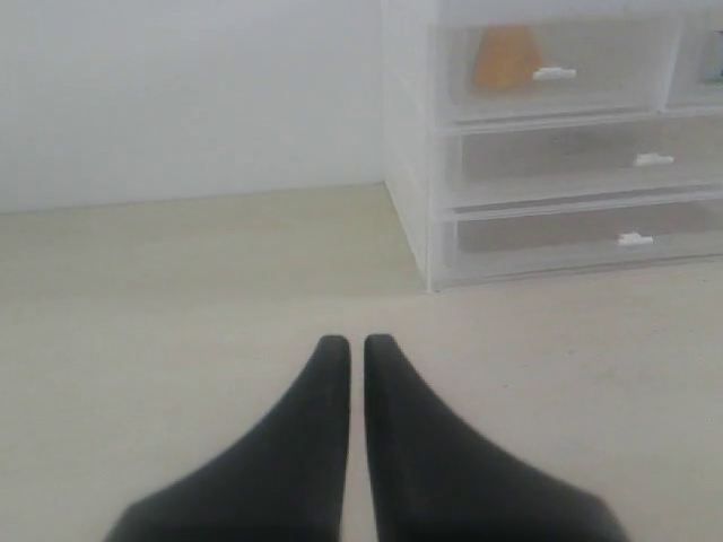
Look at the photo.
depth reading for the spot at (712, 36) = 40.4 cm.
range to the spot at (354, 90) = 63.4 cm.
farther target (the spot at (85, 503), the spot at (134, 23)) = The spot at (134, 23).
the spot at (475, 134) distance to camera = 42.9 cm.
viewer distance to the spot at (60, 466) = 33.8 cm.
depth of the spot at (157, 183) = 67.2 cm.
